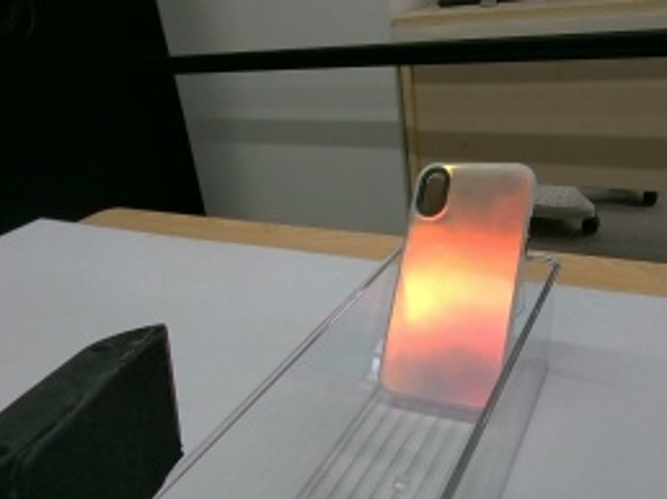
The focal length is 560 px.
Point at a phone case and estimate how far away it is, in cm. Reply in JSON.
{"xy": [451, 319], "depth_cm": 32.4}
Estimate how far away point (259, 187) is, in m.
1.829
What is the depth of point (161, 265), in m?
0.542
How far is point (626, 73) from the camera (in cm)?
124.1
